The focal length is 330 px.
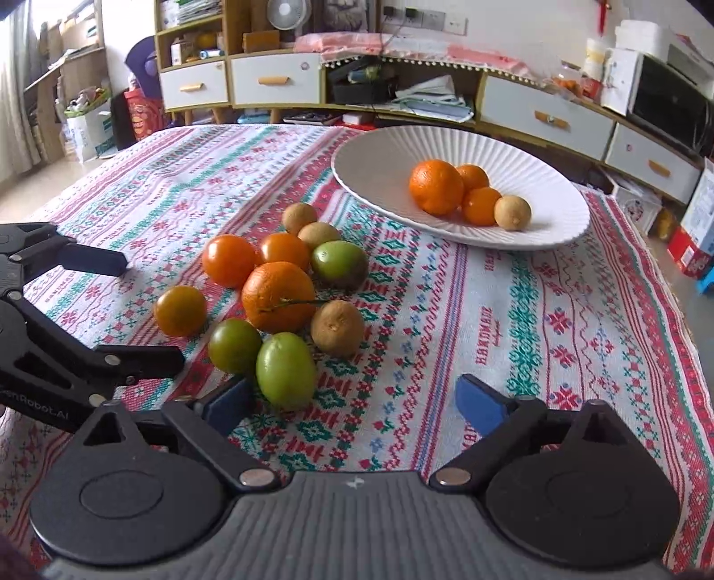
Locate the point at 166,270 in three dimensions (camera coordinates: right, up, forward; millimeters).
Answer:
(-129, 23, 203)

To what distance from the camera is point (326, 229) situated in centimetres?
21.1

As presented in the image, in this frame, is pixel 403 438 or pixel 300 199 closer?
pixel 403 438

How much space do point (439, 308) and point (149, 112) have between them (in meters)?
1.732

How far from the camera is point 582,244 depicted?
0.793ft

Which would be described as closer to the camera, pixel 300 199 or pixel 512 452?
pixel 512 452

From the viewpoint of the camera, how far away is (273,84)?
1003 millimetres

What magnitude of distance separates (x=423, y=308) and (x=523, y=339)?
0.061m

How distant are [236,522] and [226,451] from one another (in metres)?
0.024

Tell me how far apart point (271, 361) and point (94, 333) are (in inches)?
5.19

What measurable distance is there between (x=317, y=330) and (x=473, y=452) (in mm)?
103

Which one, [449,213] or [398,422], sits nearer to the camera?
[398,422]

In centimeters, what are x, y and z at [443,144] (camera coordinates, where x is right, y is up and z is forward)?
(9.1, 16.3, 30.4)

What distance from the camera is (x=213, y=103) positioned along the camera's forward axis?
1095 mm

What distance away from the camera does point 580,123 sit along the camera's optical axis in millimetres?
791

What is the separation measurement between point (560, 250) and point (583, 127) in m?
0.987

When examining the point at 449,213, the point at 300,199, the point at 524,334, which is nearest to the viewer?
the point at 524,334

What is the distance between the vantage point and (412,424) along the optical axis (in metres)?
0.139

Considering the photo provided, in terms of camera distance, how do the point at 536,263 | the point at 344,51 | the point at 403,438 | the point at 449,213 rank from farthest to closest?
the point at 344,51 > the point at 449,213 > the point at 536,263 > the point at 403,438

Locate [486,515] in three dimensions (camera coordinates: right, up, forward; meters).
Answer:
(0.022, -0.036, 0.044)

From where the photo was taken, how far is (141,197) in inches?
11.33

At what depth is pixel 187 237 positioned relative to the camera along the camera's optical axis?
230mm

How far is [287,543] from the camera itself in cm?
3.8
